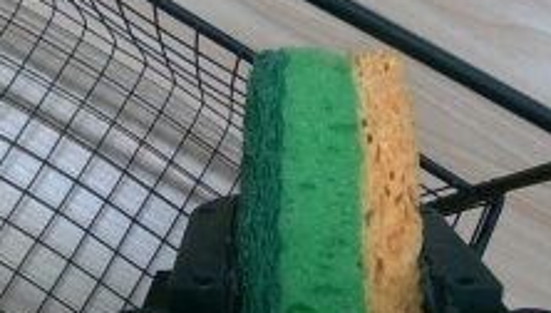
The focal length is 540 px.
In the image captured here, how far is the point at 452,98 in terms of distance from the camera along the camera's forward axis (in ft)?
0.77

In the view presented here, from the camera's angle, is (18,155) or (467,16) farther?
(467,16)

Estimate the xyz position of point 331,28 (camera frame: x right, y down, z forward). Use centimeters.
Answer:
(2.3, -5.3, 23.3)

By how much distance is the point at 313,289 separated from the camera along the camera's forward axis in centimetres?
7.1

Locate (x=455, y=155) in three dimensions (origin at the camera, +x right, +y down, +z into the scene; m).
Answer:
(0.074, 0.000, 0.226)

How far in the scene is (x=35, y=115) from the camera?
0.658 feet

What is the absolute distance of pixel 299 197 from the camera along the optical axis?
0.246ft

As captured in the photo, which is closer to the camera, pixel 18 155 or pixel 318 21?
pixel 18 155

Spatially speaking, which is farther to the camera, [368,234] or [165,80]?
[165,80]

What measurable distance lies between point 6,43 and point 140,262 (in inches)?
3.87

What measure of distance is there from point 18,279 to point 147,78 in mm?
88

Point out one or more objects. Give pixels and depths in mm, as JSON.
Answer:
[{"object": "green-and-yellow scrubbing sponge", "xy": [331, 269], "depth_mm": 72}]

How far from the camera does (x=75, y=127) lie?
202 mm

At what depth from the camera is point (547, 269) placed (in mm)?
217

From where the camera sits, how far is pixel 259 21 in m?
0.23

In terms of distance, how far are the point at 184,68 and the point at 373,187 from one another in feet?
0.50

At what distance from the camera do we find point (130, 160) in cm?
20.1
